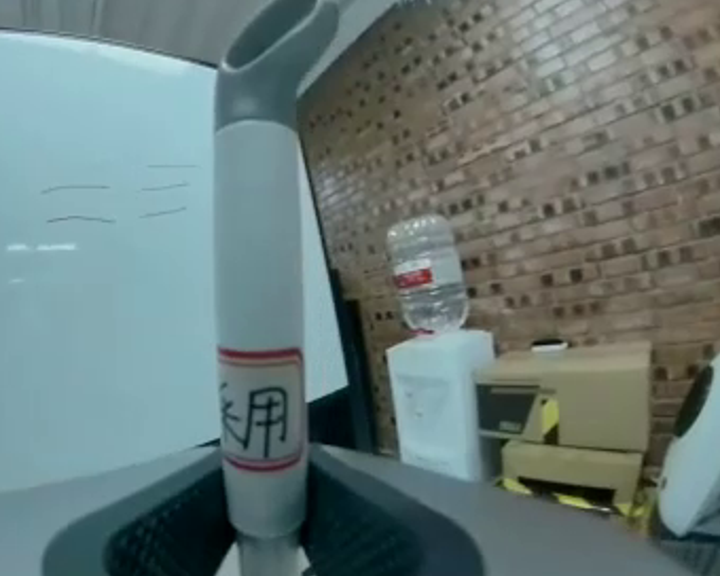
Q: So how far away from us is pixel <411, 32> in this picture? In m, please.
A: Somewhere near 1.349 metres.
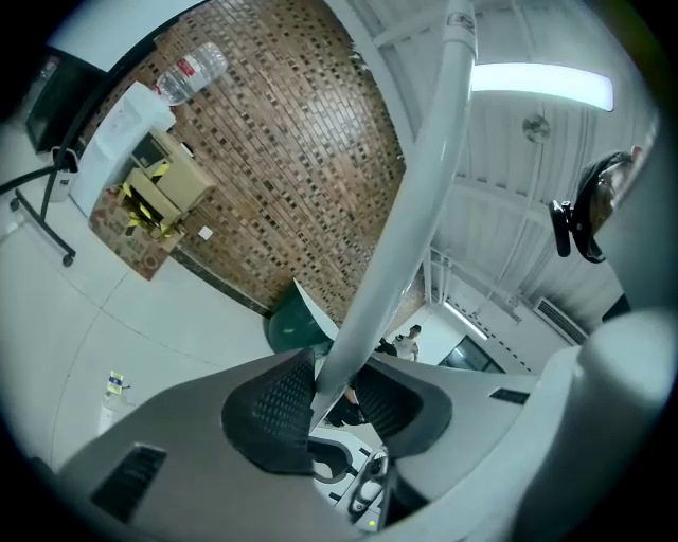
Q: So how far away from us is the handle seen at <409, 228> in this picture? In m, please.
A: Somewhere near 0.066 metres.
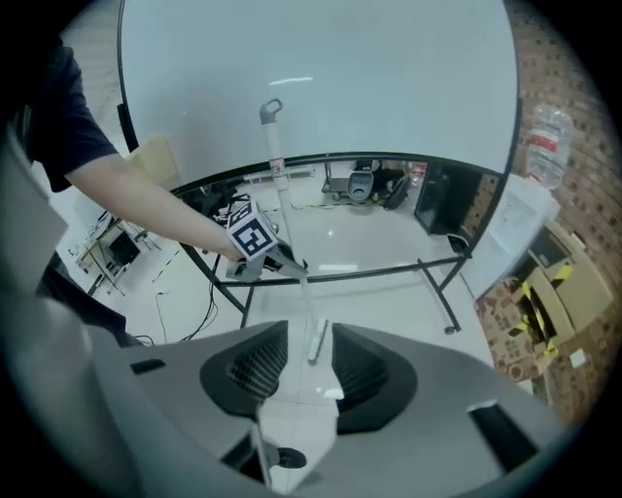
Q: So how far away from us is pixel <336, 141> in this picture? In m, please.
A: Somewhere near 0.272 metres.
